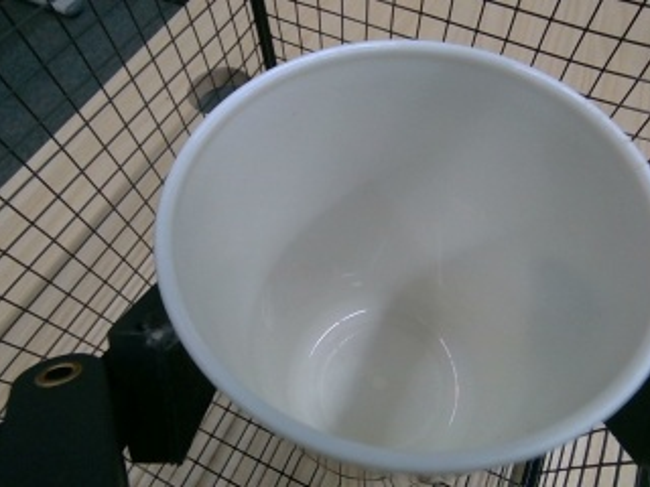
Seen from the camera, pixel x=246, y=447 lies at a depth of 21 centimeters.
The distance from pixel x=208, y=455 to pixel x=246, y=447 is 2 centimeters.
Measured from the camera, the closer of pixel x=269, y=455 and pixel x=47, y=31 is pixel x=269, y=455.
